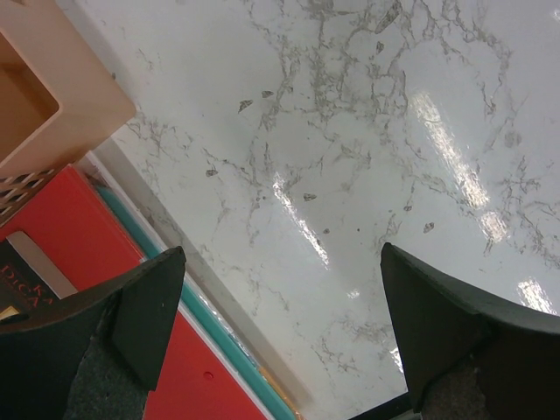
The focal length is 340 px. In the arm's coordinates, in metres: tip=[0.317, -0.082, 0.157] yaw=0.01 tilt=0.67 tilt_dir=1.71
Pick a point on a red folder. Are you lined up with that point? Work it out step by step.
Red folder: at (79, 254)
Spot straight below the gripper: (301, 196)
Error right in the image ≈ -0.176 m
Error up in the image ≈ -0.040 m
Image right, in the arm's axes = (cos(yaw), sin(yaw)) = (cos(0.01), sin(0.01)) = (1.000, 0.010)
Image up, in the arm's axes = (-sin(yaw), cos(yaw)) = (-0.010, 1.000)
Move = error right × image right + error up × image up = -0.176 × (1.000, 0.010) + (-0.040) × (-0.010, 1.000) = (-0.176, -0.042) m
Goal = tip + move = (0.317, -0.082) + (-0.176, -0.042) = (0.141, -0.124) m
Length of the move = √((-0.176)² + (-0.042)²) = 0.181 m
Lined up (within 0.02 m)? 0.181 ≥ 0.02, so no
